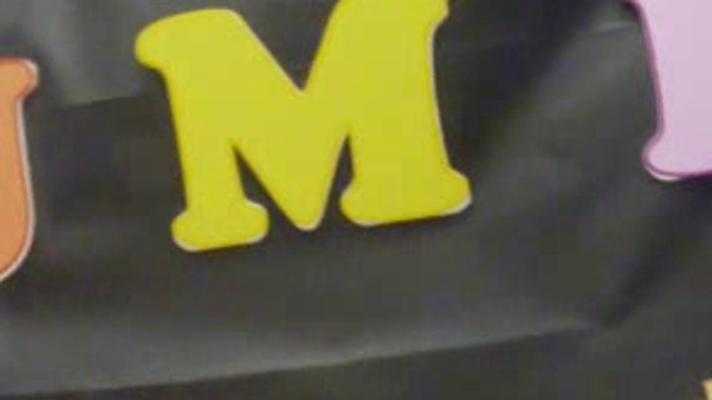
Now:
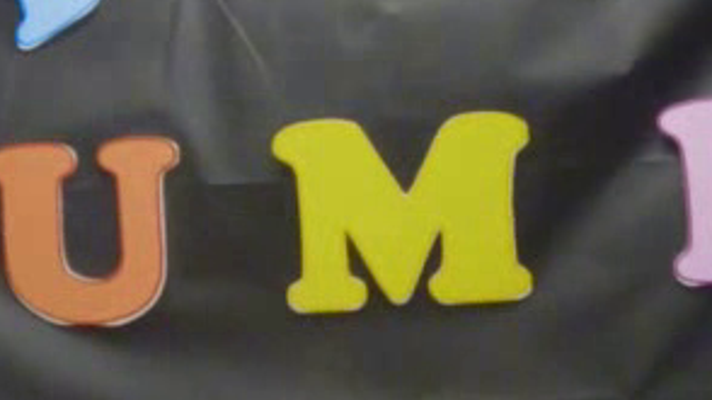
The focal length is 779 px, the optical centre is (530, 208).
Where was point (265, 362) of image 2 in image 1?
[161, 315]
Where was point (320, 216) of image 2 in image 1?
[200, 128]
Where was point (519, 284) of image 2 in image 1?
[453, 194]
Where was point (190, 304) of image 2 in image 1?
[67, 252]
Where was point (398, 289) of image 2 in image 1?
[305, 211]
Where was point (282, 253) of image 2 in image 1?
[161, 178]
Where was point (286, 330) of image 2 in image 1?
[181, 275]
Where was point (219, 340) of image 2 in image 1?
[105, 294]
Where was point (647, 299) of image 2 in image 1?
[614, 200]
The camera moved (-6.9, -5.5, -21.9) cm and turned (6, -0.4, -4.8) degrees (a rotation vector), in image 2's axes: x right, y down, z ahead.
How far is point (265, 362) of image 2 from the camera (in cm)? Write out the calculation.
In image 1: (161, 315)
Lens distortion: too large to triangulate
Depth by eye ≈ 103.6 cm
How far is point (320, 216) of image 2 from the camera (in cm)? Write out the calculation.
In image 1: (200, 128)
Lens distortion: too large to triangulate
Depth by eye ≈ 106.7 cm
